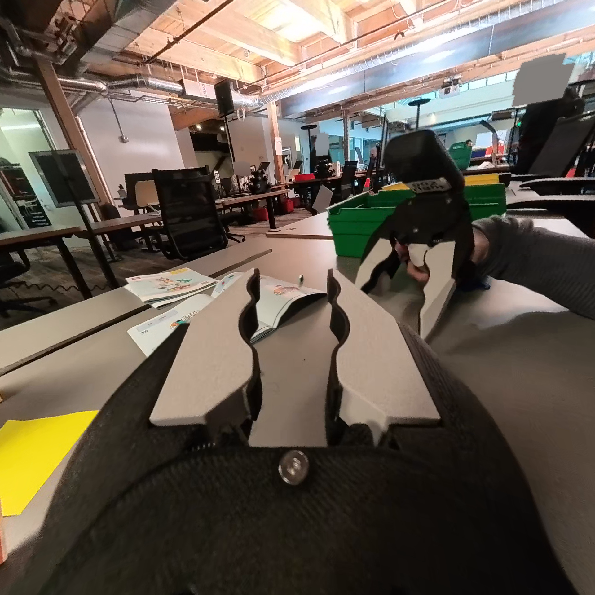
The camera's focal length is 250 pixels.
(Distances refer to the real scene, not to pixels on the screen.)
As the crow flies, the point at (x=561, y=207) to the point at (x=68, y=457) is 42.0 in.
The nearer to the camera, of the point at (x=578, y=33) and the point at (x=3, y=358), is the point at (x=3, y=358).
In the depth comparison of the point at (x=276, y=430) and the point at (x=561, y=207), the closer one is the point at (x=276, y=430).
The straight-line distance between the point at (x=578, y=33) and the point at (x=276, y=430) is 292.8 in.
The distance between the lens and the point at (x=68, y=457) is 7.3 in.
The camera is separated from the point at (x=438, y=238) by 10.2 in.
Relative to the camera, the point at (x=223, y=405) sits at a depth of 2.6 in.
